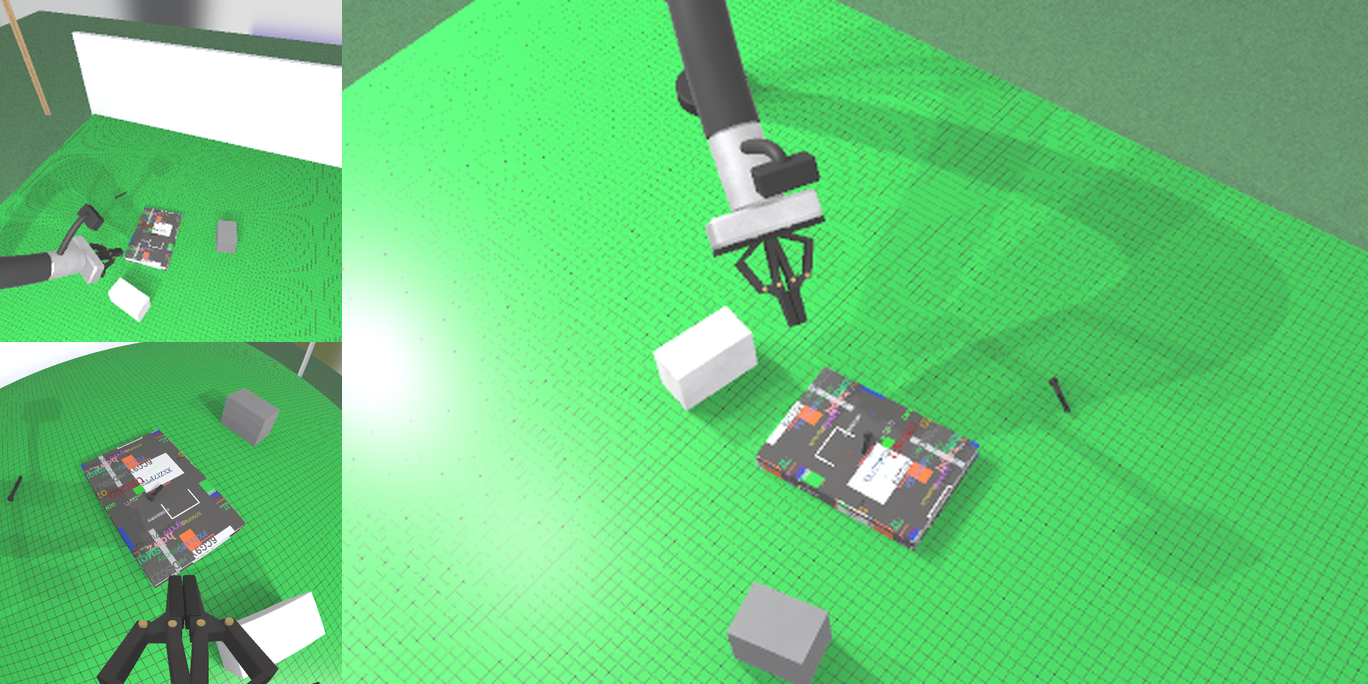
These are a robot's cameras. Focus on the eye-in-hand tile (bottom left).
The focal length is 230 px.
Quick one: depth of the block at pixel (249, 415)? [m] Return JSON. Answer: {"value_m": 0.309}
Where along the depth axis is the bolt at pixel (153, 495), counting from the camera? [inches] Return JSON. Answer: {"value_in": 10.0}
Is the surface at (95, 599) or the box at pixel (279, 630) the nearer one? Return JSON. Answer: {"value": "box at pixel (279, 630)"}
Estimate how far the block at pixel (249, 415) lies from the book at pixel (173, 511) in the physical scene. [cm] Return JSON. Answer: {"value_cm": 19.2}
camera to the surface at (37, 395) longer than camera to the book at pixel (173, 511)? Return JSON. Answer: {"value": true}
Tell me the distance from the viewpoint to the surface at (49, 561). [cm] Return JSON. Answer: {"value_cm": 23.5}
